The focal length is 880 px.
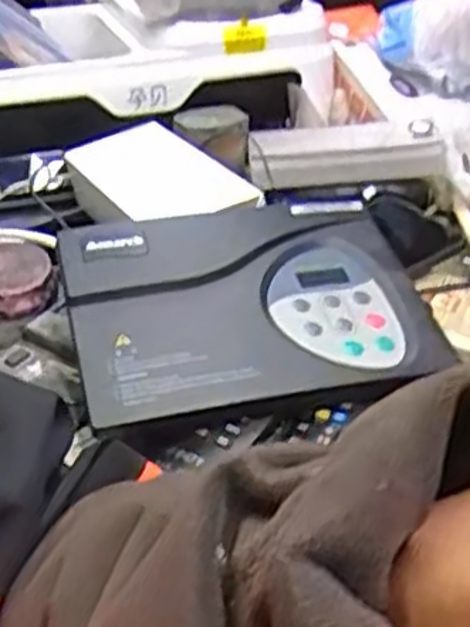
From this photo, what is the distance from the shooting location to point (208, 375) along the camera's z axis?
446 mm

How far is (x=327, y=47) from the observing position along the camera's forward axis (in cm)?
76.2

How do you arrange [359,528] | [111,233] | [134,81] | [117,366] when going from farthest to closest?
[134,81], [111,233], [117,366], [359,528]

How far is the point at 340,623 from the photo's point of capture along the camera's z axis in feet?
0.41

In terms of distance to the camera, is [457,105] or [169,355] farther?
[457,105]

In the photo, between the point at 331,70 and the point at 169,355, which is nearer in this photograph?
the point at 169,355

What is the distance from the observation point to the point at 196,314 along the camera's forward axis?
48.9 centimetres

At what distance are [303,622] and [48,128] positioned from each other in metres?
0.61

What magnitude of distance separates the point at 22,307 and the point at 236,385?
17.9 cm

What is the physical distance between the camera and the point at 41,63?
678 millimetres

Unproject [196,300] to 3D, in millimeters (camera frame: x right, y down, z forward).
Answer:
(-22, -8, 497)

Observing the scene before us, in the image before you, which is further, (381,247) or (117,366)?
(381,247)

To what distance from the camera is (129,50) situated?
732 millimetres

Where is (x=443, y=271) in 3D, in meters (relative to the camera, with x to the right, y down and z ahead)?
(0.134, -0.027, 0.576)

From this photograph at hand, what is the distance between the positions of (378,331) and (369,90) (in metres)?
0.34

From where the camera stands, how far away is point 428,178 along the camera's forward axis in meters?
0.71

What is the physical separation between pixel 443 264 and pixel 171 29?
0.29 metres

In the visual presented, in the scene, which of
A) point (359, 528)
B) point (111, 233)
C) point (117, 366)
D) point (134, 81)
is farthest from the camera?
point (134, 81)

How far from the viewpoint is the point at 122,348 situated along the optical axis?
45.7 centimetres

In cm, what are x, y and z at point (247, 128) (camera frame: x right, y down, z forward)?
(1.1, -15.3, 71.7)

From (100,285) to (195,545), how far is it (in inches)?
12.90

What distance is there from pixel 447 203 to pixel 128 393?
37.3 centimetres

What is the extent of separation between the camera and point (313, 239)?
1.737 feet
